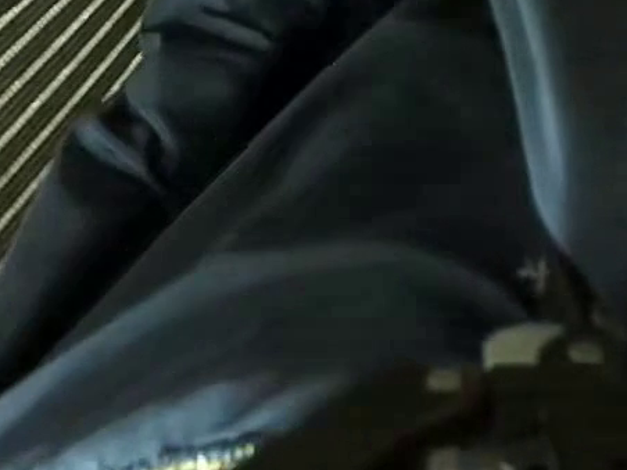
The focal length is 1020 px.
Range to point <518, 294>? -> Approximately 15.4 cm
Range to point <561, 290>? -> Approximately 14.7 cm
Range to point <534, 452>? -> Approximately 12.1 cm
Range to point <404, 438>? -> Approximately 10.9 cm
